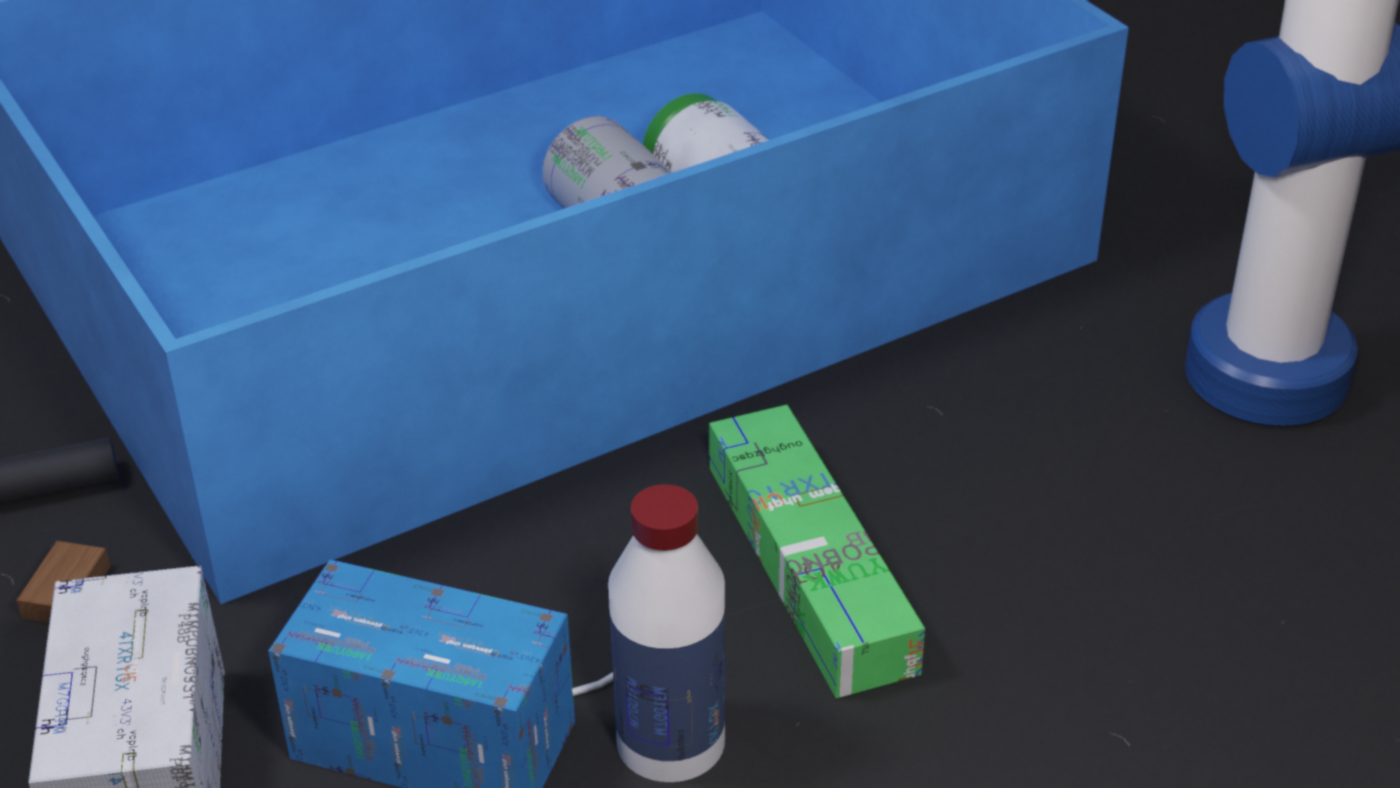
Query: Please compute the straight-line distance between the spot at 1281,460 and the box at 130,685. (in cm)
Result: 64.7
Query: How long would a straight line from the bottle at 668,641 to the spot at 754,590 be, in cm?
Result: 17.0
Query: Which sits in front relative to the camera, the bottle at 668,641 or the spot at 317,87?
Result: bottle at 668,641
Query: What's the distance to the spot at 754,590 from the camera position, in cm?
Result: 110.8
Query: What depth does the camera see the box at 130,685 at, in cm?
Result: 95.4
